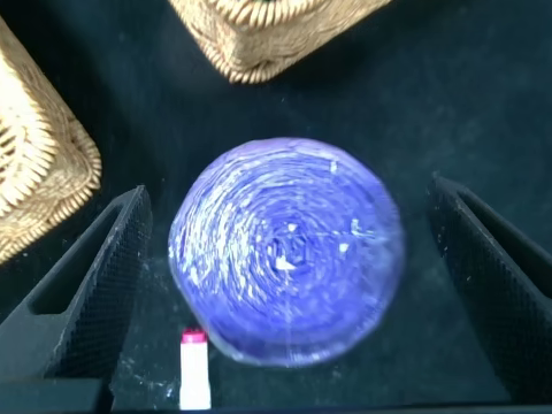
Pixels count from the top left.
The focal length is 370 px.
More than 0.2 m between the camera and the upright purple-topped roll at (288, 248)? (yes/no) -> no
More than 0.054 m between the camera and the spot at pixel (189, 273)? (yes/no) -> yes
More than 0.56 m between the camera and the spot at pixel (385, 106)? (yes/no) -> no
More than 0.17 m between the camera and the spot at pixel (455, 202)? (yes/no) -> no
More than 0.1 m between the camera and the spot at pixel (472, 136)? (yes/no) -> yes
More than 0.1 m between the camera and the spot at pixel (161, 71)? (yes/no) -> yes
